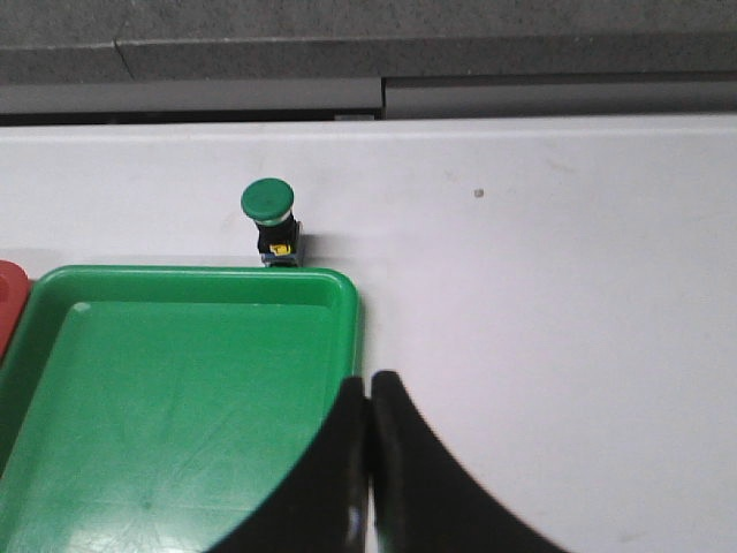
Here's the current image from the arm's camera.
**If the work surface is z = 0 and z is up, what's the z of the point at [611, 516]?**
Measured up from the work surface, the point at [611, 516] is at 0.0 centimeters.

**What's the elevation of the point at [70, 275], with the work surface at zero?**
The point at [70, 275] is 2.5 centimeters above the work surface.

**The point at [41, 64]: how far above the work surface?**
The point at [41, 64] is 7.9 centimeters above the work surface.

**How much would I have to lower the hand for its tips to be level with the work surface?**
The fingertips are 27.0 centimeters off the work surface.

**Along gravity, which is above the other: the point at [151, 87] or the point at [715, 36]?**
The one that's higher is the point at [715, 36].

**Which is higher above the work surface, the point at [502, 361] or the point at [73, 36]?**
The one that's higher is the point at [73, 36].

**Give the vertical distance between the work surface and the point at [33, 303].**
The point at [33, 303] is 2.7 centimeters above the work surface.

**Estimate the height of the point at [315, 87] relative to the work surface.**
Relative to the work surface, the height of the point at [315, 87] is 3.3 centimeters.

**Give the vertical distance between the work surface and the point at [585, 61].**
Relative to the work surface, the height of the point at [585, 61] is 6.8 centimeters.

